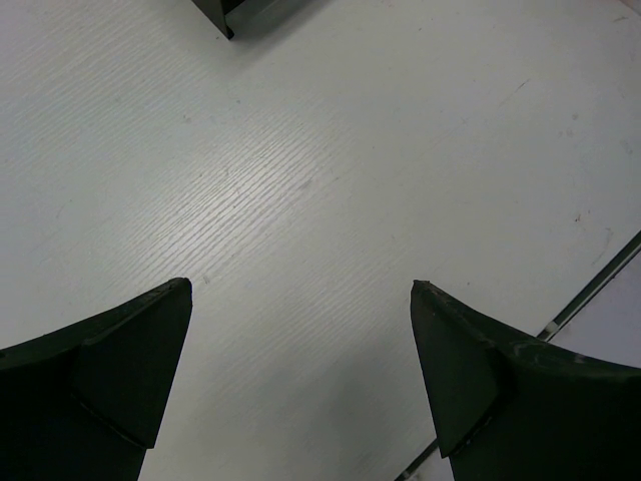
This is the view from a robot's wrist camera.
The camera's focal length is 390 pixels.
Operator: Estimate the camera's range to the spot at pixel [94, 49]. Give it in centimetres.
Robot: 30 centimetres
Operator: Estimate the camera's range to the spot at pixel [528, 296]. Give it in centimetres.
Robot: 31 centimetres
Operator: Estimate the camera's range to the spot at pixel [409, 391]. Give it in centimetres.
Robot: 29 centimetres
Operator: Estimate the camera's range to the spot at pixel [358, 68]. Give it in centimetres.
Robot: 31 centimetres
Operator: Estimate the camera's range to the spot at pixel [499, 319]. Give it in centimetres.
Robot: 30 centimetres
